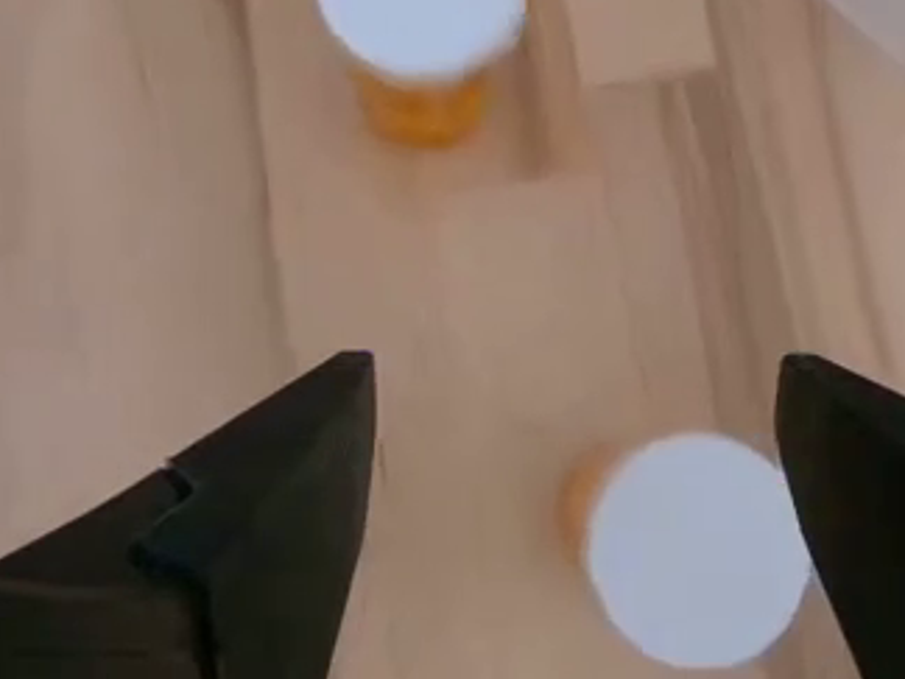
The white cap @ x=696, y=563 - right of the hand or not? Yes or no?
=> yes
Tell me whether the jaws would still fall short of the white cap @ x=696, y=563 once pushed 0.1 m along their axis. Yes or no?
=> no
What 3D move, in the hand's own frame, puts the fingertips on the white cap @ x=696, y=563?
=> 0.027 m to the right, then 0.067 m down, then 0.048 m forward
